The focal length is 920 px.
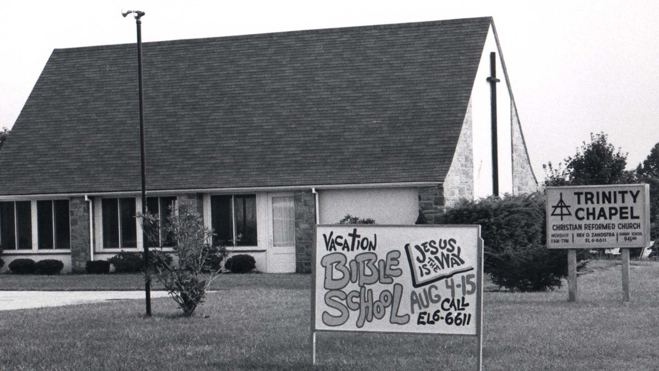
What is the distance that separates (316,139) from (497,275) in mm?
11187

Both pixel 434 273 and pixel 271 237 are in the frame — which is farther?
pixel 271 237

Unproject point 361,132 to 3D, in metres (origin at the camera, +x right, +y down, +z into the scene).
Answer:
(1.02, -1.67, 29.20)

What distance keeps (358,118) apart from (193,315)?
15.4 m

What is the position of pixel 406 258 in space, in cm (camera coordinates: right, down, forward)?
(81, 77, 976)

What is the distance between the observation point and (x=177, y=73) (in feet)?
109

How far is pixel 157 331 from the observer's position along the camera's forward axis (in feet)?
43.2

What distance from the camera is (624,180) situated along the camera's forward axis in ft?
123

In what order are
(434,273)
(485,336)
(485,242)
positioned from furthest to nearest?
(485,242), (485,336), (434,273)

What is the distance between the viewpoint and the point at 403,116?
29234 millimetres

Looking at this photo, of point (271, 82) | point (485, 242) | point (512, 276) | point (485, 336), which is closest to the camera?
point (485, 336)

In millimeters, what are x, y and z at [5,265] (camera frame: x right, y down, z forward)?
(-10894, 2680, 31047)

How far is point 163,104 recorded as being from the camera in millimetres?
32281

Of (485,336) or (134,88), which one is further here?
(134,88)

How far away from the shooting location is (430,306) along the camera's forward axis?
31.6 feet

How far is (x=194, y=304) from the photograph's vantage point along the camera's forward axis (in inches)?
594

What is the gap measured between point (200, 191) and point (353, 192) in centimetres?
487

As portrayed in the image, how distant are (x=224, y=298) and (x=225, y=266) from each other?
32.1ft

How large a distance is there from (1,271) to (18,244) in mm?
1037

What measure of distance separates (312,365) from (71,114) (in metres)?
24.8

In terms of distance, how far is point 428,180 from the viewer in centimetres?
2680

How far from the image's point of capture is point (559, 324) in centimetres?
1332

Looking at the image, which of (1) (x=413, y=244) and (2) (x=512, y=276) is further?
(2) (x=512, y=276)
